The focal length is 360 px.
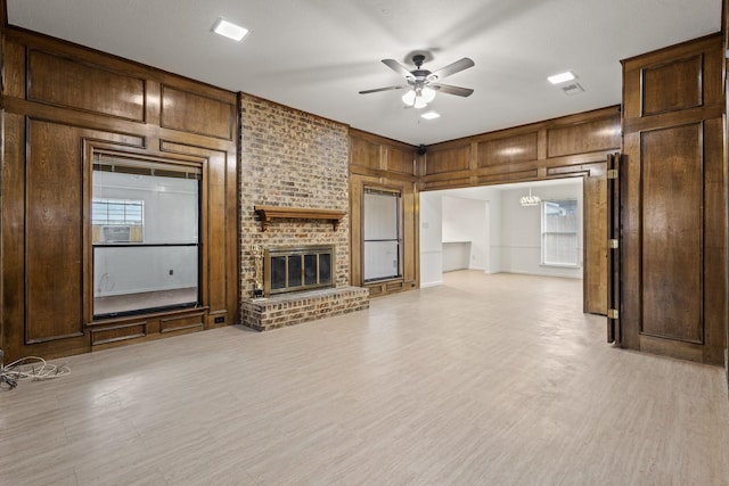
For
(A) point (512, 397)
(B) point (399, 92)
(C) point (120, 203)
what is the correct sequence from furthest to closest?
1. (B) point (399, 92)
2. (C) point (120, 203)
3. (A) point (512, 397)

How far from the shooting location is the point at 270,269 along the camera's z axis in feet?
17.4

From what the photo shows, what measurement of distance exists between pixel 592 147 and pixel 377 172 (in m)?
3.66

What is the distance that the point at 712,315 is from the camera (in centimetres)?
353

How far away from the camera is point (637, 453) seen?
6.81 feet

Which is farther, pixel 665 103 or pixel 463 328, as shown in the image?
pixel 463 328

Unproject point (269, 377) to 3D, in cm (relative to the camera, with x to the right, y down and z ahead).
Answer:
(-84, 119, 322)

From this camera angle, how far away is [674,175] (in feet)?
12.2

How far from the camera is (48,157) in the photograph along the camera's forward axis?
3641mm

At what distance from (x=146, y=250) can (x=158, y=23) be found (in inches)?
99.8

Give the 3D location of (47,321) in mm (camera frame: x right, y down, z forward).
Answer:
(-3165, 784, 3637)

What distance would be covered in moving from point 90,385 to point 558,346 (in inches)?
179

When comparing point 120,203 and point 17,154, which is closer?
point 17,154

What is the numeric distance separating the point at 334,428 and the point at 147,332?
303 cm

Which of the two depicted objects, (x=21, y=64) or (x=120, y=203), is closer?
(x=21, y=64)

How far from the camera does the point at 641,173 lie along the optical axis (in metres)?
3.89

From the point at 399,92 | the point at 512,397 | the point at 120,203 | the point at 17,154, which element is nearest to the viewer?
the point at 512,397

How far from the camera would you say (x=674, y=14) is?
10.5 ft

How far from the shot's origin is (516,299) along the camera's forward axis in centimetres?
694

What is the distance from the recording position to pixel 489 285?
8984 millimetres

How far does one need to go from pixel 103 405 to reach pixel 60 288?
1.72 metres

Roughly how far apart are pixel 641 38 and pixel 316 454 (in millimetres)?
4667

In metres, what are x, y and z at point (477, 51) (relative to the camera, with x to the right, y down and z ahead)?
(1.20, -2.03, 3.86)
